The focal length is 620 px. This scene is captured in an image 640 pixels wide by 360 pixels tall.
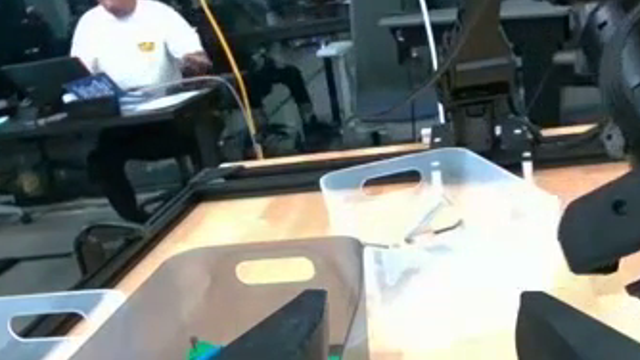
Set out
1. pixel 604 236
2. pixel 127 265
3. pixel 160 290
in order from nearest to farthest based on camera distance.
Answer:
pixel 604 236 < pixel 160 290 < pixel 127 265

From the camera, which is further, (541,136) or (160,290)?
(541,136)

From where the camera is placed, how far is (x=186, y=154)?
2305 mm

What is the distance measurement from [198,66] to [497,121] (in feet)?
6.426

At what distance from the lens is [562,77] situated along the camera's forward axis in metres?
1.077

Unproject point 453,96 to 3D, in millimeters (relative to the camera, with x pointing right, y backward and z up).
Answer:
(152, -697, 94)

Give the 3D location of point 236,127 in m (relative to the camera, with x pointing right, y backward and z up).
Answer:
(-0.345, -2.668, 0.220)

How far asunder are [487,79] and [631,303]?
1.084 ft

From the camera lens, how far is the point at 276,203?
0.777 m

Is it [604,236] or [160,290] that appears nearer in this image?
[604,236]

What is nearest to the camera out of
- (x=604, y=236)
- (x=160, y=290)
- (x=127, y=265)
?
(x=604, y=236)

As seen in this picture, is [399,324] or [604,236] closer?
[604,236]

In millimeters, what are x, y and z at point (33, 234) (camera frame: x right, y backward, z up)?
(-1588, -3558, -309)

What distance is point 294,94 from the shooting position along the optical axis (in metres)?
3.411

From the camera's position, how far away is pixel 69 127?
6.859 ft

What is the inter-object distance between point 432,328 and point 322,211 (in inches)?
11.51

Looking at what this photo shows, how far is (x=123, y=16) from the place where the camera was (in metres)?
2.371

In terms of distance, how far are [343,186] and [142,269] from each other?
0.240 meters

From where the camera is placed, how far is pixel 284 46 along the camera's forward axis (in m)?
3.516

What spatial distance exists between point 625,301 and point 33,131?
2.052 metres

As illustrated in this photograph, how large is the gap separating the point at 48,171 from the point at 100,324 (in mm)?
3400

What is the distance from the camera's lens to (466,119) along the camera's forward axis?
2.376ft

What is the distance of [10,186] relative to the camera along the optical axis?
365.8cm
